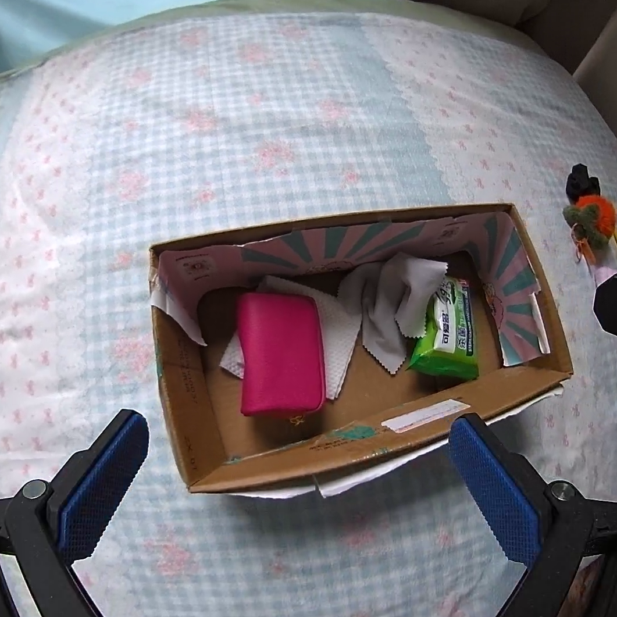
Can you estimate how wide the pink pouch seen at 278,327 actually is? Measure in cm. 6.3 cm
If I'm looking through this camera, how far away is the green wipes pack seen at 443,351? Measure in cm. 29.1 cm
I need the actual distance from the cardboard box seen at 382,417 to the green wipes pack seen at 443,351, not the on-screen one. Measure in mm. 77 mm
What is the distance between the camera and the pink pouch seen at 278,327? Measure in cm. 28.0 cm
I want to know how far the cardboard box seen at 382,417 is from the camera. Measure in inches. 11.2 in
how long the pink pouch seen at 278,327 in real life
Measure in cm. 9.7 cm
